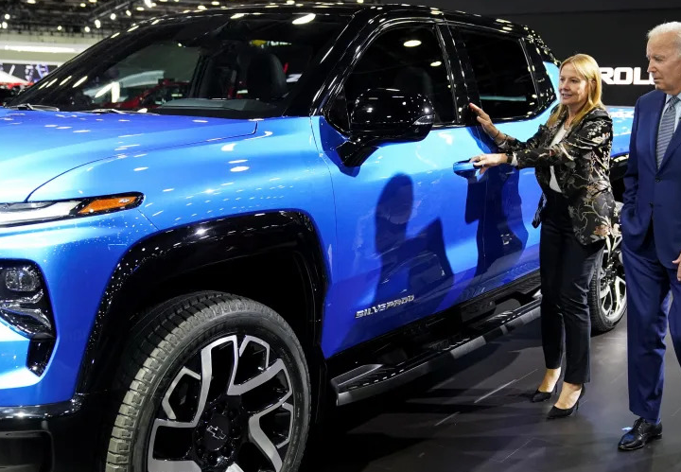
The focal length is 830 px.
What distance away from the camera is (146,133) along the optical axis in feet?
8.11

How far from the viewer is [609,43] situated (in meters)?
10.00

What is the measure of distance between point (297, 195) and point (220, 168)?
0.93 ft

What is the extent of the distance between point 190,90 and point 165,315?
1.25 meters

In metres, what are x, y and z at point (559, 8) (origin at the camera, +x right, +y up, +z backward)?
(2.74, 2.84, -10.35)

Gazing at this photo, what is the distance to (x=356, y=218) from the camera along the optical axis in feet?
9.36

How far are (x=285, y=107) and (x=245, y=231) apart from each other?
23.2 inches

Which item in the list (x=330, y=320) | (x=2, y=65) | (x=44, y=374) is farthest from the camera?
(x=2, y=65)

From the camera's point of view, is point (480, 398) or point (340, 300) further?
point (480, 398)

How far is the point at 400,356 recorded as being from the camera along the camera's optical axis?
3287 millimetres

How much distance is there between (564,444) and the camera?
358cm

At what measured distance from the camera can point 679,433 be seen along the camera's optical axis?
372 cm

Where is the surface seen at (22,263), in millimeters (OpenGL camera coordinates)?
(-781, -68, -2036)

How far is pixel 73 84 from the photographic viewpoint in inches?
138

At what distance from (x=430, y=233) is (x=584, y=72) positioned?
1044mm

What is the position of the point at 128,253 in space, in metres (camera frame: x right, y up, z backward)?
(-0.56, -0.05, -2.17)

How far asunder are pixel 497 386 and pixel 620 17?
6976mm

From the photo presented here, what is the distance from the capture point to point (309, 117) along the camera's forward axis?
111 inches

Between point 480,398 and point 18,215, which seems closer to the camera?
point 18,215

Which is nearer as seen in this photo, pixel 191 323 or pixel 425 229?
pixel 191 323

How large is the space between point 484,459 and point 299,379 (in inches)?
44.1

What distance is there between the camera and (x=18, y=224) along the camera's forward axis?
2.04 meters

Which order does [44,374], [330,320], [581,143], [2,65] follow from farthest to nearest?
[2,65]
[581,143]
[330,320]
[44,374]
